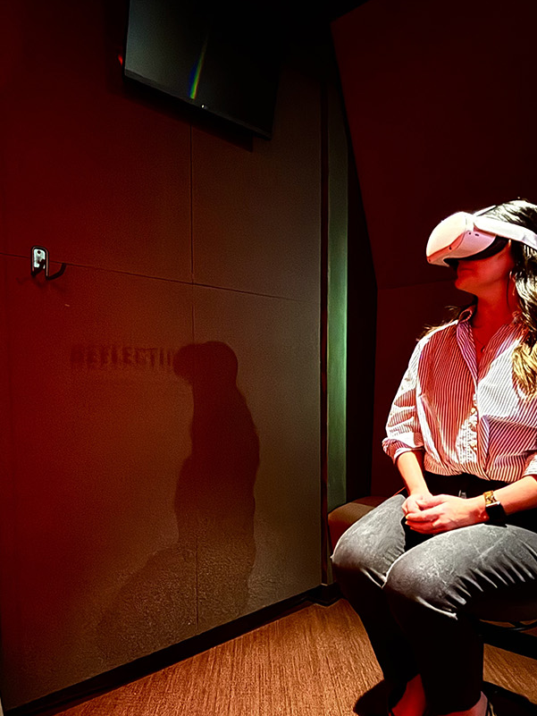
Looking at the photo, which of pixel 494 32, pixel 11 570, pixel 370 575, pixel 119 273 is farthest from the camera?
pixel 494 32

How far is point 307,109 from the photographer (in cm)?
301

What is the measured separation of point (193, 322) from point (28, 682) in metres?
1.51

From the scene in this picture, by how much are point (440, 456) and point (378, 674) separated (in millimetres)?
1077

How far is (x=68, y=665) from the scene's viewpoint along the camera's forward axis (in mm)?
1836

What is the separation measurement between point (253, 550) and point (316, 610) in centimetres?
53

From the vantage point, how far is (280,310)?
280 centimetres

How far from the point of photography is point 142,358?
2.19 metres

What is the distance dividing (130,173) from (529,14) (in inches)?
68.5

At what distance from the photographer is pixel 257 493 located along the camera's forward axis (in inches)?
103

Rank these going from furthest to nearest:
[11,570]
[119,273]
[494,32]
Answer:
[494,32], [119,273], [11,570]

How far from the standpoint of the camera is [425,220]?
2954mm

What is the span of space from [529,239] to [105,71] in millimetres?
1608

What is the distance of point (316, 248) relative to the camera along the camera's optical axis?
3031 millimetres

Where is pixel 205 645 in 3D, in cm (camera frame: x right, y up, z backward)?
(-28, -127, -229)

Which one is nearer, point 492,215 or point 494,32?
point 492,215

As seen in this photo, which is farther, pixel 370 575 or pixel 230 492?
pixel 230 492

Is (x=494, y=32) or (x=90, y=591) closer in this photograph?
(x=90, y=591)

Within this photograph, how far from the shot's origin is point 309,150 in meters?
3.01

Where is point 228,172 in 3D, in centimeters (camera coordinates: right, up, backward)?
(-19, 83, -258)

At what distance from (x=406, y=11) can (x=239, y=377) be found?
1845 mm

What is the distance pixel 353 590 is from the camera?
1415 mm

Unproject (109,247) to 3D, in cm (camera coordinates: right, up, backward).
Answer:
(-61, 41, -210)
